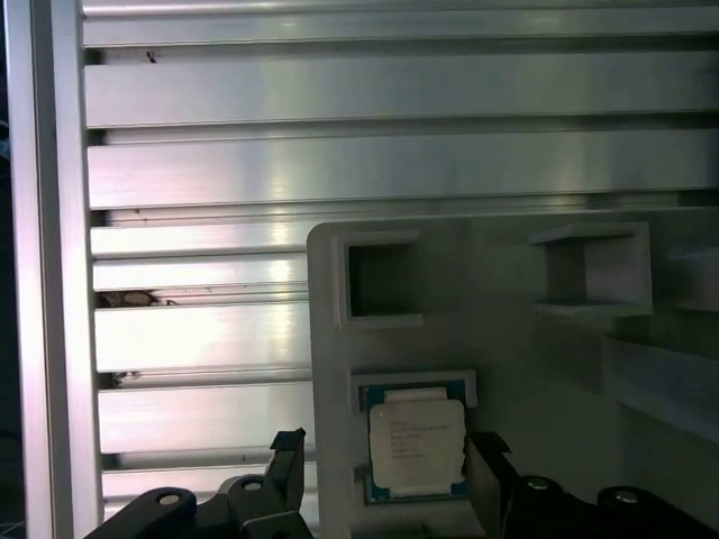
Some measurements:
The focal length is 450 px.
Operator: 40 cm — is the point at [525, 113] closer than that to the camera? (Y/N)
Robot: Y
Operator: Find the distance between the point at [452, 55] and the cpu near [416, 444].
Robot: 18.8 cm
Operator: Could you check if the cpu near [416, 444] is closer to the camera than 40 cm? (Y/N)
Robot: Y
